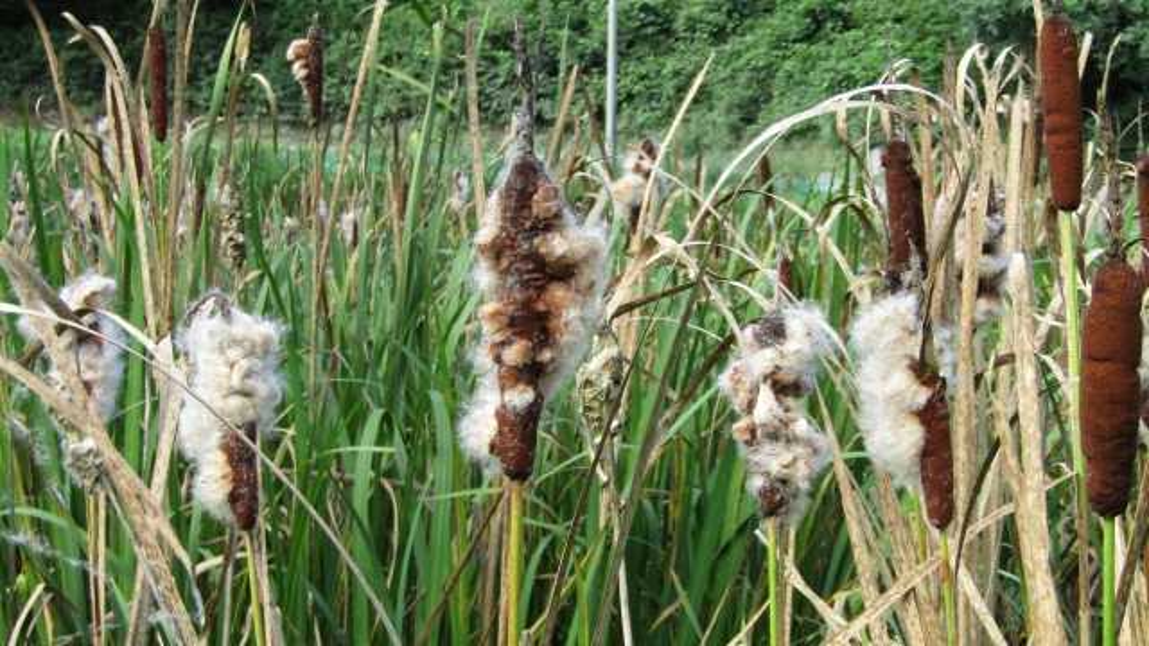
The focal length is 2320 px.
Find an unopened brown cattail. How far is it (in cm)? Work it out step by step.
Position in the image: (1112, 386)
Opposite edges: (1106, 515), (1115, 259)
Size in the image = sqrt((1115 - 1106)**2 + (515 - 259)**2) = 256 px
Actual size ~ 15.5 cm
Depth = focal length * actual size / size in the image = 2320 * 15.5 / 256 = 140.5 cm
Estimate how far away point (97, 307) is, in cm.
193.8
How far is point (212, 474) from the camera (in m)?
1.56
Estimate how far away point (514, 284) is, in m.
1.38
